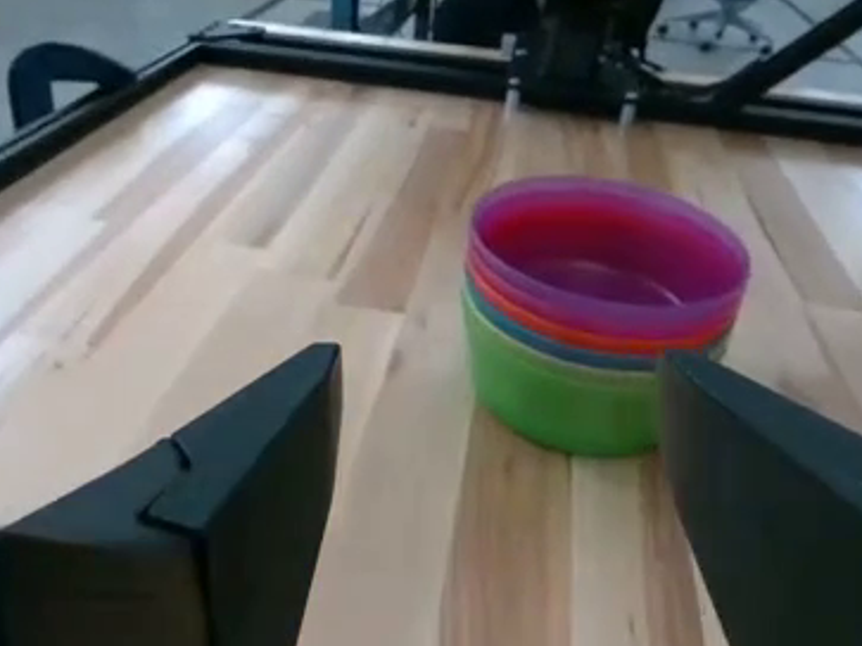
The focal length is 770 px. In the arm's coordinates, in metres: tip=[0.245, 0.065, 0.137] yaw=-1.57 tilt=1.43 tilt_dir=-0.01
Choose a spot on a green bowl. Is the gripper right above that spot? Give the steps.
Green bowl: at (582, 409)
Spot straight below the gripper: below the image
Error right in the image ≈ 0.056 m
Error up in the image ≈ 0.156 m
Image right, in the arm's axes = (cos(yaw), sin(yaw)) = (cos(-1.57), sin(-1.57)) = (0.001, -1.000)
Image up, in the arm's axes = (-sin(yaw), cos(yaw)) = (1.000, 0.001)
Move = error right × image right + error up × image up = 0.056 × (0.001, -1.000) + 0.156 × (1.000, 0.001) = (0.156, -0.056) m
Target = tip + move = (0.245, 0.065) + (0.156, -0.056) = (0.401, 0.009) m
Length of the move = √(0.156² + (-0.056)²) = 0.166 m
Lined up (within 0.02 m)? 0.166 ≥ 0.02, so no
